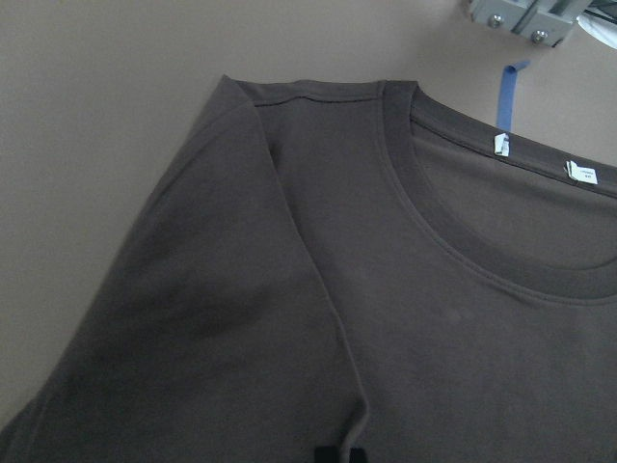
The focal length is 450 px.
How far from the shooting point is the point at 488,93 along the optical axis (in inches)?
11.53

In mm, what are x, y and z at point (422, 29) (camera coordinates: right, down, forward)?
(77, -139, 305)

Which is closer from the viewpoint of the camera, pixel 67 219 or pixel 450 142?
pixel 67 219

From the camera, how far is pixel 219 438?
0.189 m

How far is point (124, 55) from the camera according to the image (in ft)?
0.837

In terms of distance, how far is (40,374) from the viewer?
187mm

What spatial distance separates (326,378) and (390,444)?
4.0 cm

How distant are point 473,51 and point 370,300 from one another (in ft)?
0.638

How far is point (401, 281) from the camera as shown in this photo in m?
0.232

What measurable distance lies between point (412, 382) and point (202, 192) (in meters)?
0.140

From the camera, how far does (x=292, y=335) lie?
0.692 feet

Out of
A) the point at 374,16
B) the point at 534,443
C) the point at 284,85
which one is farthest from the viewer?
the point at 374,16

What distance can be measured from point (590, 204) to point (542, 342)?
9.8cm

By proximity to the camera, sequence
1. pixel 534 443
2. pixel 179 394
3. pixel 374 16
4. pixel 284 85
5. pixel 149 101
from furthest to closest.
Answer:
1. pixel 374 16
2. pixel 284 85
3. pixel 149 101
4. pixel 534 443
5. pixel 179 394

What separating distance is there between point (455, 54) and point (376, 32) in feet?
0.182

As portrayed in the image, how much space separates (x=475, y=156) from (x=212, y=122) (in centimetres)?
15.7

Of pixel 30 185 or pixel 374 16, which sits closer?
pixel 30 185

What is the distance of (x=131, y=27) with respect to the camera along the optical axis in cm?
26.4

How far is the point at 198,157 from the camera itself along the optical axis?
23.9 centimetres

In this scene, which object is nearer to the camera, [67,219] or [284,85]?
[67,219]

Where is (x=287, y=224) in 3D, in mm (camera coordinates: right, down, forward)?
(-11, -5, 233)

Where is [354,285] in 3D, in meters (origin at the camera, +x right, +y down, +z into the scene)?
(0.023, 0.026, 0.227)

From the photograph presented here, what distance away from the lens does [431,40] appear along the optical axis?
0.302m
